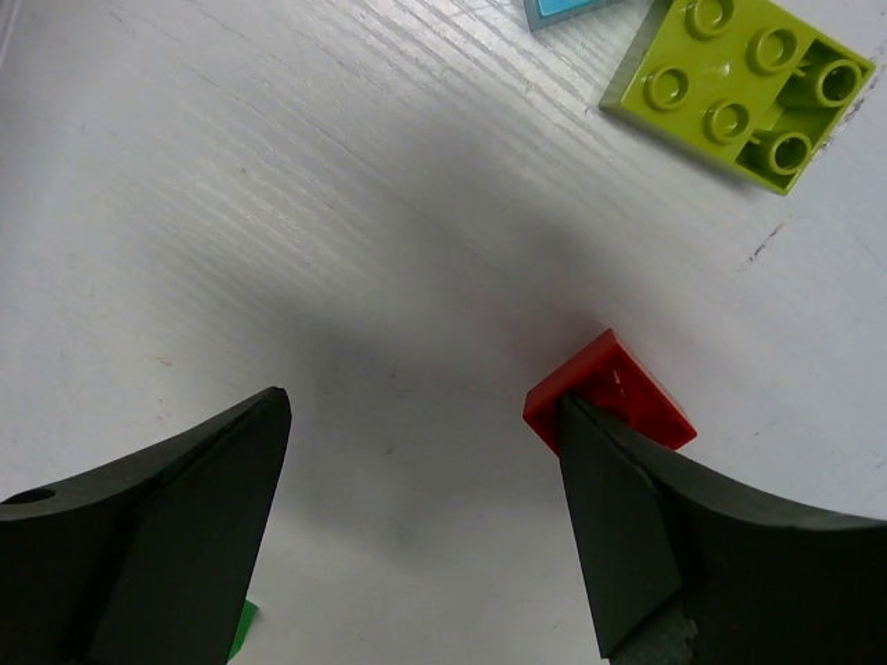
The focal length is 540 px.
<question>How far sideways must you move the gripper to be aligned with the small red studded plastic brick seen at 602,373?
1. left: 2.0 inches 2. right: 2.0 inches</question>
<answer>2</answer>
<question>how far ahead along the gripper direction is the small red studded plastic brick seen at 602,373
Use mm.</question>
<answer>6 millimeters.</answer>
